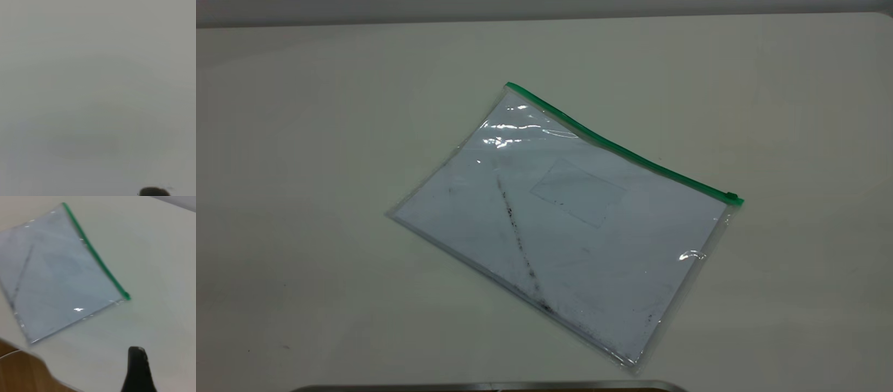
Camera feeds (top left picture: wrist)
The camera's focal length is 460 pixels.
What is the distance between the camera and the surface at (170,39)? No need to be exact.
56cm

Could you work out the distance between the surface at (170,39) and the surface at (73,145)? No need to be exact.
18cm

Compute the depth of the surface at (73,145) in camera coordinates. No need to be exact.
49cm

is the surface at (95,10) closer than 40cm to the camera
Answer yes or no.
no

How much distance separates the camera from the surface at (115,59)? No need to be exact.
54cm

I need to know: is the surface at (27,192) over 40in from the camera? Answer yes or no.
no

